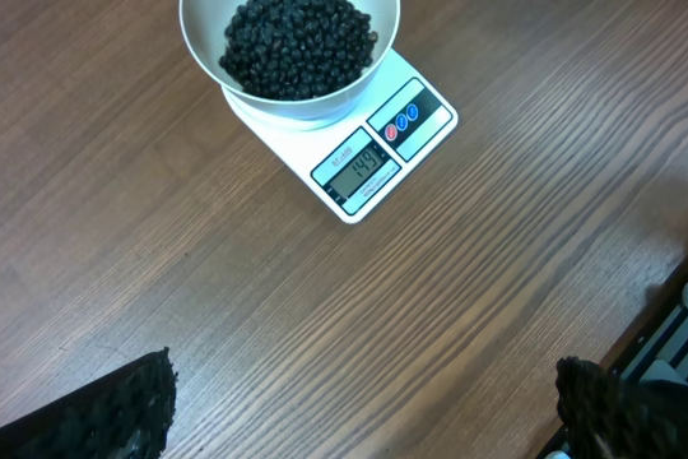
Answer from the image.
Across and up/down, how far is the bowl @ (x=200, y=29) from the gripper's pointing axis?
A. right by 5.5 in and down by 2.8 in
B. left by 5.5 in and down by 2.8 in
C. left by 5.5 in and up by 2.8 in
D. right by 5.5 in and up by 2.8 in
C. left by 5.5 in and up by 2.8 in
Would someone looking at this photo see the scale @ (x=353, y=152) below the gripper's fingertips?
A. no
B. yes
A. no
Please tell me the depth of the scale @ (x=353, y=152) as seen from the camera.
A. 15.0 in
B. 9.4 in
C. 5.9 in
A. 15.0 in
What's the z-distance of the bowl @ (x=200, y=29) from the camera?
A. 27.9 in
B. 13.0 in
B. 13.0 in
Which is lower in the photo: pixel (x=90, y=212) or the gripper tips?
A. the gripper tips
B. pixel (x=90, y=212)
A. the gripper tips
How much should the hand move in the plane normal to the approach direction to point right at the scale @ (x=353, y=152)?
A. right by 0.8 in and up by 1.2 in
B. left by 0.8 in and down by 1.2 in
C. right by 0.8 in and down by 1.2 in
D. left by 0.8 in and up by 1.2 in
B. left by 0.8 in and down by 1.2 in
